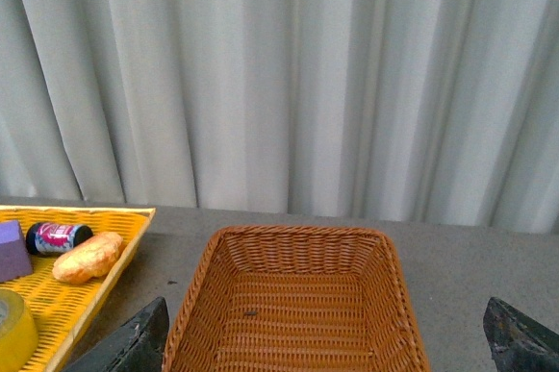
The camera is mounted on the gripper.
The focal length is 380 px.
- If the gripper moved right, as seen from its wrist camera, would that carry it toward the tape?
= no
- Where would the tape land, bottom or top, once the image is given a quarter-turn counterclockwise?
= bottom
